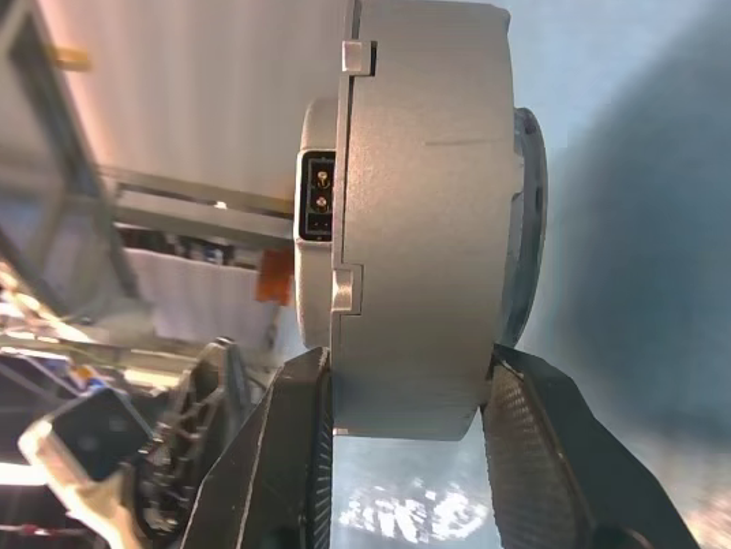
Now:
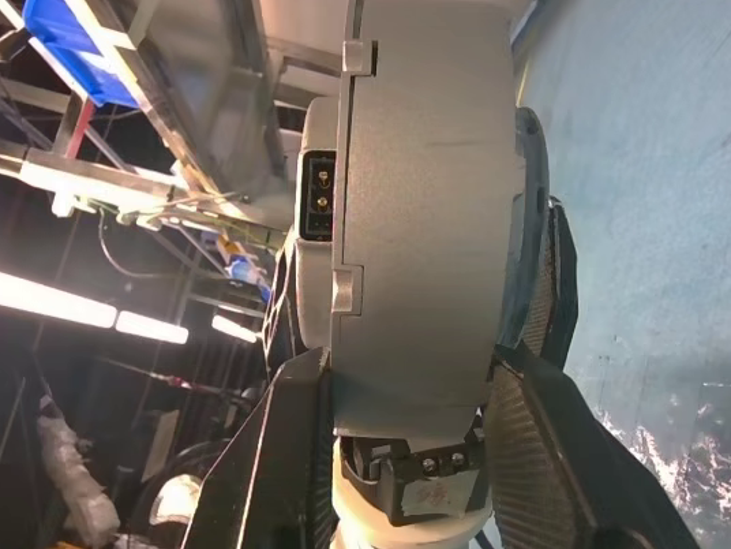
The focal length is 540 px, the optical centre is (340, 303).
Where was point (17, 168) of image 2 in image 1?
out of view
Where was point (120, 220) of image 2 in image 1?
out of view
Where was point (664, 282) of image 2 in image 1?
hidden
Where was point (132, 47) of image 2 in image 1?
out of view
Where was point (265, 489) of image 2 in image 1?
on the gripper
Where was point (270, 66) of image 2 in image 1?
[105, 191]
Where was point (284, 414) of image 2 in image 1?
on the gripper
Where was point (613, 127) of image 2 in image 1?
hidden
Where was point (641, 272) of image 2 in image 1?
hidden
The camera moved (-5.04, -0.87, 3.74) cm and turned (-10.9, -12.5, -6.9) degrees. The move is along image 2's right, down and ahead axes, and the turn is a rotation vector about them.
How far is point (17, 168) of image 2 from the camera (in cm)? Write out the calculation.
In image 1: out of view, so can't triangulate
Depth by eye ≈ 85.7 cm
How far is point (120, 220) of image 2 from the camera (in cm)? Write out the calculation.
In image 1: out of view, so can't triangulate
Depth by eye ≈ 87.8 cm
